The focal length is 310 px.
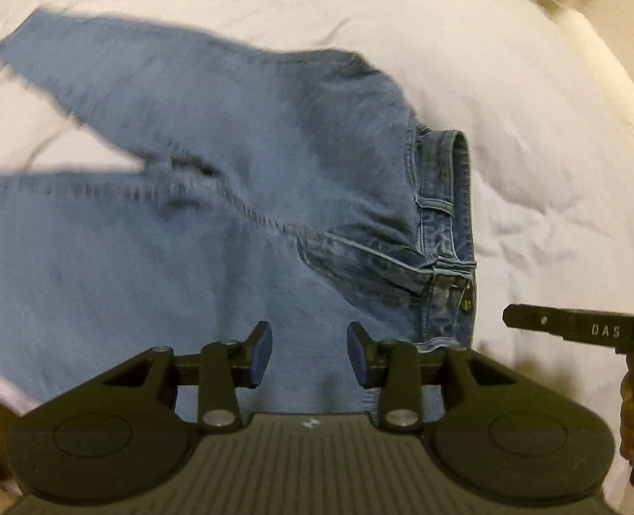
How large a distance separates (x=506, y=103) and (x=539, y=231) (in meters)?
0.19

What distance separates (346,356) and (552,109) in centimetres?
53.1

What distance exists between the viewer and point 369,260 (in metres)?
0.27

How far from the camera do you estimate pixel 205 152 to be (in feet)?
0.88

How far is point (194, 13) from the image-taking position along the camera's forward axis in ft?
1.12

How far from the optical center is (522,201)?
0.38 metres

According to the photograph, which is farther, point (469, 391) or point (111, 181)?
point (111, 181)

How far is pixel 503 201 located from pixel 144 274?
43.4 centimetres

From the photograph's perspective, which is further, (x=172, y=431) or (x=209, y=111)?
(x=209, y=111)

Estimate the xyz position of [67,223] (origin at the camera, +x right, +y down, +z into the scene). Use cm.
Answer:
(-22.4, -3.0, 21.3)

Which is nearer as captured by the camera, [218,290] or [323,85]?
[218,290]

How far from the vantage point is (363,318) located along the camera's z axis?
258mm

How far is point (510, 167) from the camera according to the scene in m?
0.37

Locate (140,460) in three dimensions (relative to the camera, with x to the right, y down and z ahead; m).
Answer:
(-0.033, 0.038, 0.042)

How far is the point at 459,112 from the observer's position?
0.35 meters

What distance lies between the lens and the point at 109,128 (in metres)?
0.26

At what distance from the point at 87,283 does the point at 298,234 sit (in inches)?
7.45

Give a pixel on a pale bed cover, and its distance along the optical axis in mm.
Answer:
[525,112], 363 mm
